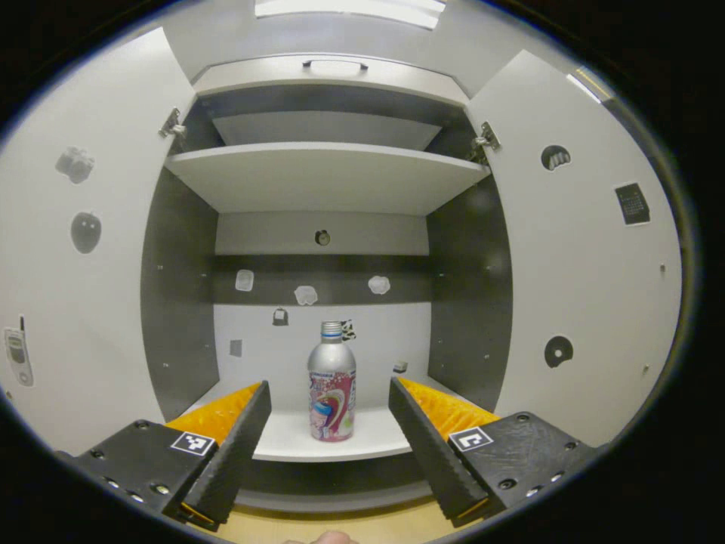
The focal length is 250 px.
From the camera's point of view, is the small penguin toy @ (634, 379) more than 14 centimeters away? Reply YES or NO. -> There isn't a small penguin toy in this view.
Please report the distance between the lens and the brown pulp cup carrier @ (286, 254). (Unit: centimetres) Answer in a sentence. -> The camera can't see the brown pulp cup carrier from here.
